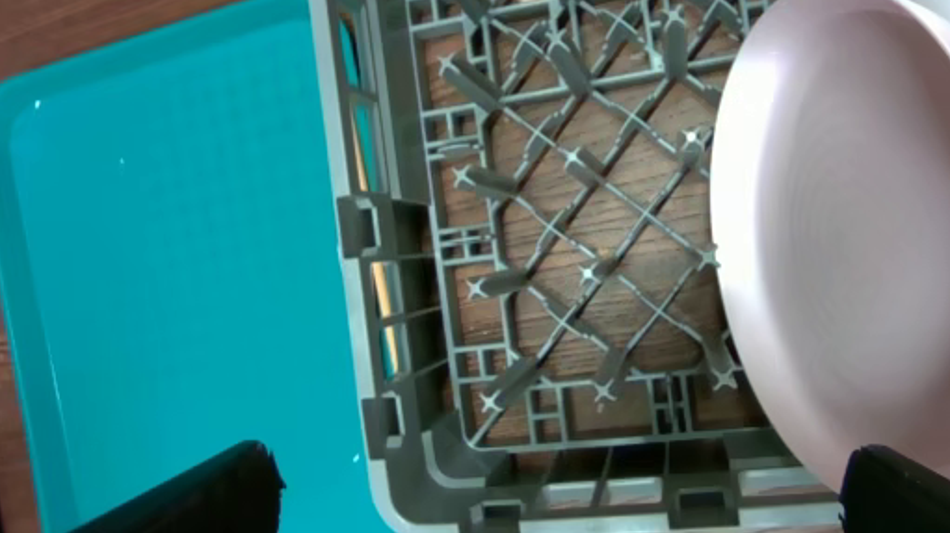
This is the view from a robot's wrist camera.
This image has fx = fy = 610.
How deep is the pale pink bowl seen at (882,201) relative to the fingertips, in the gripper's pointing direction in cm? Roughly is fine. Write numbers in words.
Thirteen centimetres.
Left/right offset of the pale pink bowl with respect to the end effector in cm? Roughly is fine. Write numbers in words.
Eleven centimetres right.
